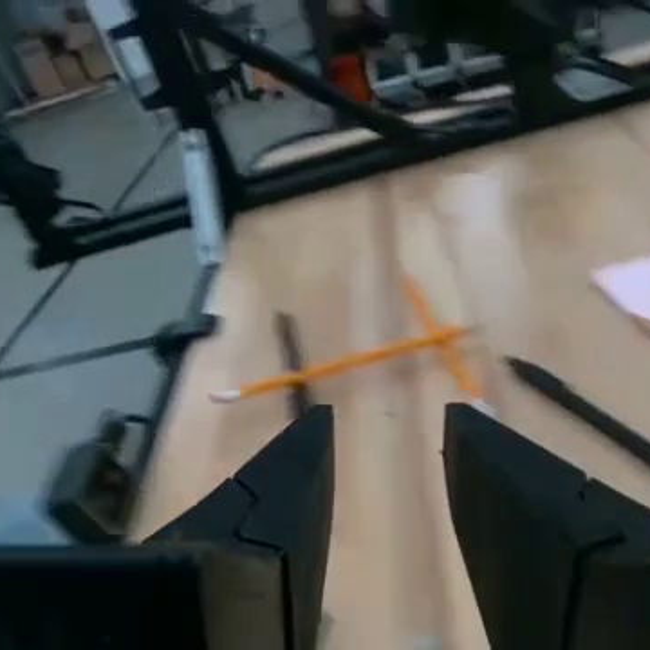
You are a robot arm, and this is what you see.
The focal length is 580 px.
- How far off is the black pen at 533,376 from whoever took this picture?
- 34.1 cm
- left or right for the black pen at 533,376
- right
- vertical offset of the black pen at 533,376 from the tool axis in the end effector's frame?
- down 9.1 cm
